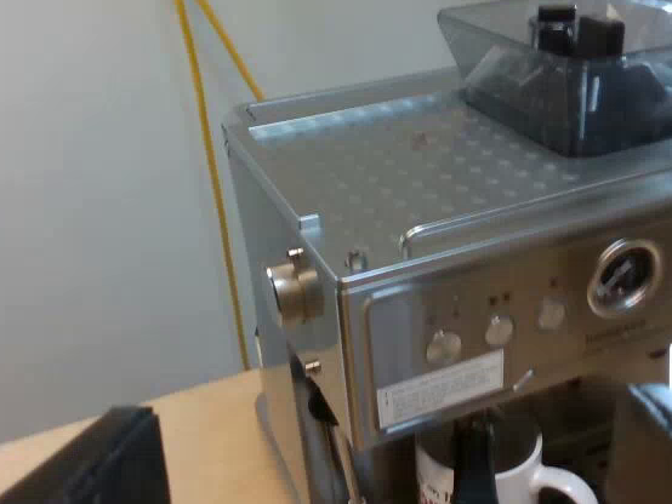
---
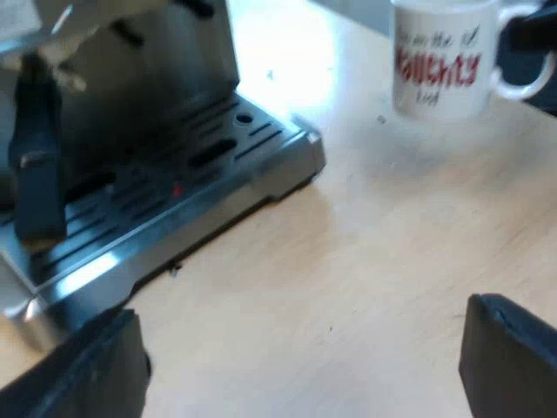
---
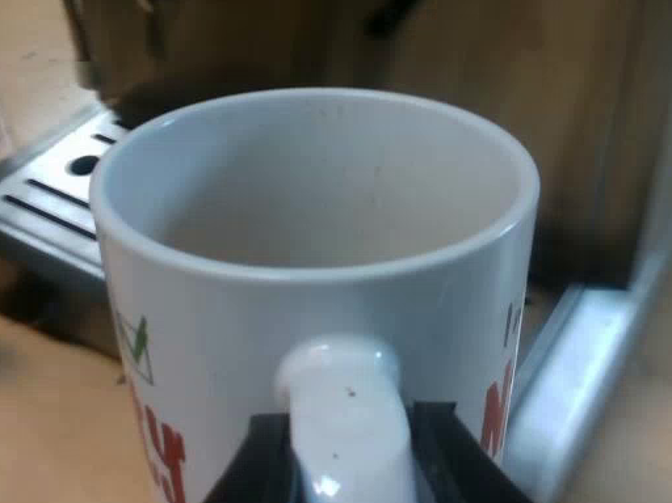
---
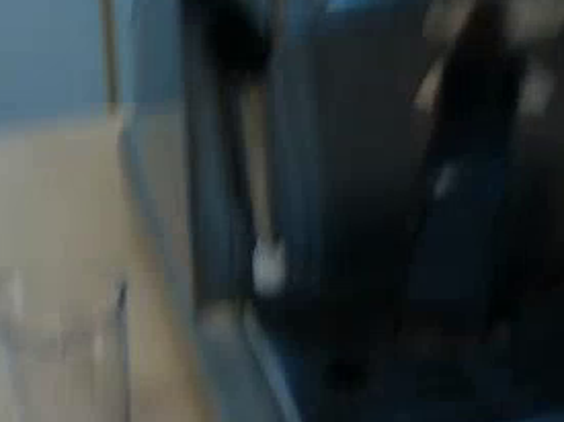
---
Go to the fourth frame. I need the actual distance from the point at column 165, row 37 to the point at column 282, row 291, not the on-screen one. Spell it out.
eleven centimetres
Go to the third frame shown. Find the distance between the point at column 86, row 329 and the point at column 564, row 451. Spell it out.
twenty-two centimetres
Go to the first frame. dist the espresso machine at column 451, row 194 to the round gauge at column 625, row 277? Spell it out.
ten centimetres
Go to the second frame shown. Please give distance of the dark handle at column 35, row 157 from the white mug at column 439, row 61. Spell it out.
twenty-eight centimetres
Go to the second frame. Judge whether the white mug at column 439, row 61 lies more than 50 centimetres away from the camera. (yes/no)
no
